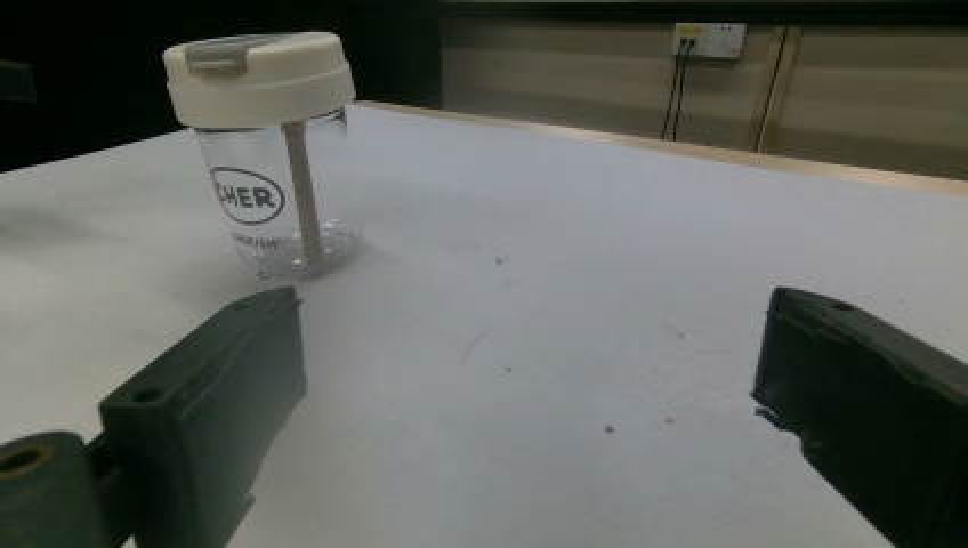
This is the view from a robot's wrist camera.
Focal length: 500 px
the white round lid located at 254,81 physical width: 0.041 m
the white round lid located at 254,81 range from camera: 0.210 m
